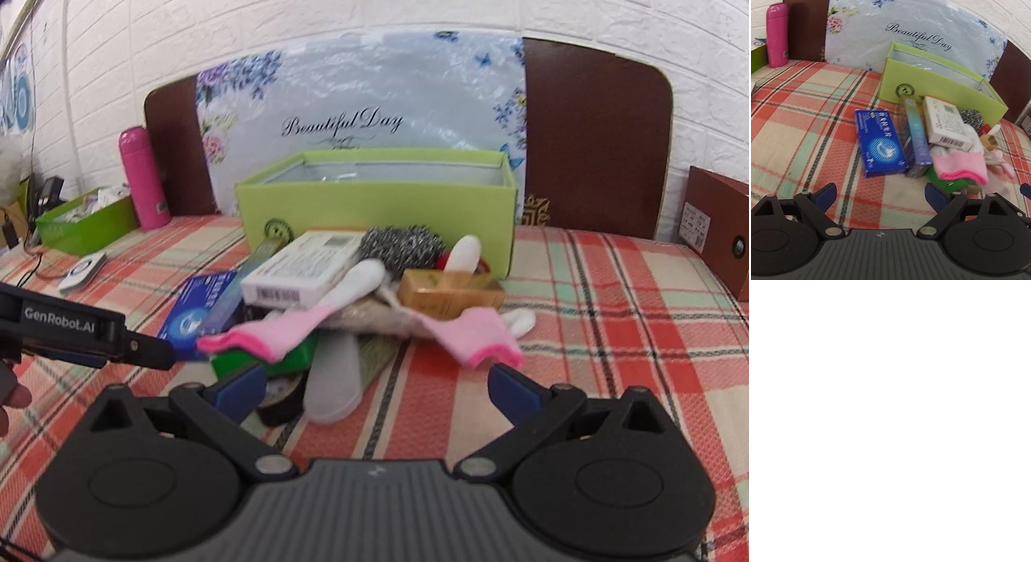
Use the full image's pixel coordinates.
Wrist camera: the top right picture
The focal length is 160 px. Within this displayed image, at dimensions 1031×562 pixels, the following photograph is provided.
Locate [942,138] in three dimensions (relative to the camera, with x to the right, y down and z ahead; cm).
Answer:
(6.8, -0.3, 20.7)

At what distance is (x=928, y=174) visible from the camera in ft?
0.660

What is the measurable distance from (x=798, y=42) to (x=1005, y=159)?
633 millimetres

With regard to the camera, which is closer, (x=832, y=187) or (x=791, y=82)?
(x=832, y=187)

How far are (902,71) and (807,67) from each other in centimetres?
26.2

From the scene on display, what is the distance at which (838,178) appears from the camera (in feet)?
0.596

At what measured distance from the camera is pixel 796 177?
0.535ft

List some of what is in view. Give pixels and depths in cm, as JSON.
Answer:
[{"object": "plaid-covered tabletop", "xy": [775, 134], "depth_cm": 19.1}, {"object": "blue box", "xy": [880, 142], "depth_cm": 21.3}, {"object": "pink bottle", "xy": [777, 34], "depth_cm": 27.0}]

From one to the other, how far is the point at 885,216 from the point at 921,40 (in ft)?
1.279

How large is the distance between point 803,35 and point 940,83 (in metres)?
0.387

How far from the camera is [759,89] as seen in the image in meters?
0.243

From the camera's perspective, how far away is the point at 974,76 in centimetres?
38.4

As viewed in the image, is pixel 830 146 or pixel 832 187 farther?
pixel 830 146

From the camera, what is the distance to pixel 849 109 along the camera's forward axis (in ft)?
0.868

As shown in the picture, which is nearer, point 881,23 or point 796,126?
point 796,126

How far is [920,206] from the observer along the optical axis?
0.601ft

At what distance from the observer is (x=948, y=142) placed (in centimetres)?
21.0

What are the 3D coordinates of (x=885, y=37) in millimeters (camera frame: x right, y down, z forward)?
(-9, -257, 344)
